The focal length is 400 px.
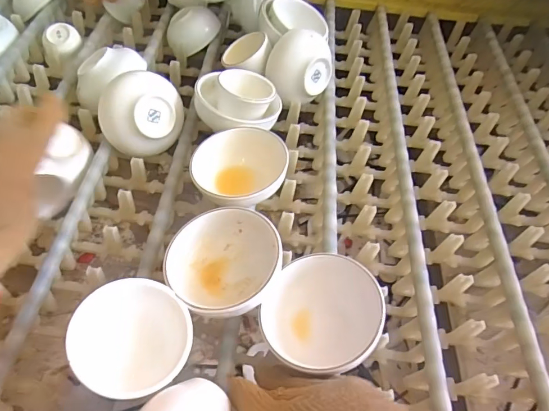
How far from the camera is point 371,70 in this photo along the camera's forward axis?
767 millimetres

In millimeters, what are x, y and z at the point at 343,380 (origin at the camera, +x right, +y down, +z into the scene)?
(51, 132, 306)

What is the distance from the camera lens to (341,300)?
0.403 meters

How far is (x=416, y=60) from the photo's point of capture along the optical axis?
734 mm

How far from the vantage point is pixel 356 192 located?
22.35 inches

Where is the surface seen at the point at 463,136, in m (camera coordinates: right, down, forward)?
(0.279, -0.102, 0.623)

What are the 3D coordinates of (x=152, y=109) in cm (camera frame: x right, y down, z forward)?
(-15.6, -12.2, 50.4)

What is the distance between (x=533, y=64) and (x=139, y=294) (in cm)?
81.2

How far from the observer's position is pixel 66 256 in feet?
1.457

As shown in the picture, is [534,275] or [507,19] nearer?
[534,275]

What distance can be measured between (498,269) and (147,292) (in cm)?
40.1

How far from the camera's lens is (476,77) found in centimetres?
71.5

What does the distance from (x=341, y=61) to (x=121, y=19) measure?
0.412 metres

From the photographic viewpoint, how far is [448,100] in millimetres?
681

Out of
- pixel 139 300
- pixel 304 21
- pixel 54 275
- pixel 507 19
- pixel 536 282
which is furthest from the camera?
pixel 507 19

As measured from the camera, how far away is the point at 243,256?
1.415 ft

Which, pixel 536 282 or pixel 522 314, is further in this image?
pixel 536 282

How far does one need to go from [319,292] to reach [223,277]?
0.335 ft

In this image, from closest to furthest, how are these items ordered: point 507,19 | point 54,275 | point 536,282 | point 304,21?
point 54,275 < point 536,282 < point 304,21 < point 507,19

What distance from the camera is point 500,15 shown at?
0.841 meters

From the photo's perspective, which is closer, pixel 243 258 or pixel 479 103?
pixel 243 258

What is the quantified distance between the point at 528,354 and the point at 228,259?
319mm

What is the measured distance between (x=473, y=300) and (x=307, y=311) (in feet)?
0.796
